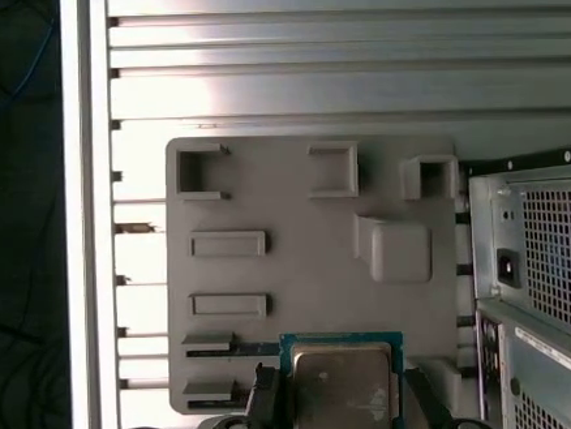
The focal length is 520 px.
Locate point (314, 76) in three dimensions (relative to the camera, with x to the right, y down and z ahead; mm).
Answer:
(23, -106, 392)

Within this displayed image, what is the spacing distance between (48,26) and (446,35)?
1125 millimetres

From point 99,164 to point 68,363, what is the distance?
1.012m

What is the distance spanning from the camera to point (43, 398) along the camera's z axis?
1.261 meters

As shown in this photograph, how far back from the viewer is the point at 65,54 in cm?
39.4

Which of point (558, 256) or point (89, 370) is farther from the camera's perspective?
point (89, 370)

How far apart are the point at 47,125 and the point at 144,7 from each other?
95.4 centimetres

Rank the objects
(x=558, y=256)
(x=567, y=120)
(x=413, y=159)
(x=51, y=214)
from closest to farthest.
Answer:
(x=558, y=256) < (x=413, y=159) < (x=567, y=120) < (x=51, y=214)

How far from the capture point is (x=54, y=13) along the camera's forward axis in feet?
4.008

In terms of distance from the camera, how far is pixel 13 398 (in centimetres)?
126.2

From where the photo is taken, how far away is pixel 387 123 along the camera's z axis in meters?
0.392

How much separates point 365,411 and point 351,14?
0.317 meters

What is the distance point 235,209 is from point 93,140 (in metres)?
0.123

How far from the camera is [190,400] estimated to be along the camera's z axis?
0.372m

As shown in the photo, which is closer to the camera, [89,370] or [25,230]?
[89,370]

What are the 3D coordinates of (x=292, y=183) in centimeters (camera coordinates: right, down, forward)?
(0.6, -2.4, 38.8)

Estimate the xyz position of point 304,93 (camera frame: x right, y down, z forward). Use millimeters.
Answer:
(15, -93, 393)

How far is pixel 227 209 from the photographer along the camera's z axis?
0.390 meters

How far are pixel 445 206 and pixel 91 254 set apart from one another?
0.274 m

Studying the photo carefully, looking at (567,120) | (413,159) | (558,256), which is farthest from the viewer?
(567,120)

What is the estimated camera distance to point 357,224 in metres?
0.385

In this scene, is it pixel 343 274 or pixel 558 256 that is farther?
pixel 343 274

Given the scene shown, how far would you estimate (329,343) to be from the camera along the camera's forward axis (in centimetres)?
15.7
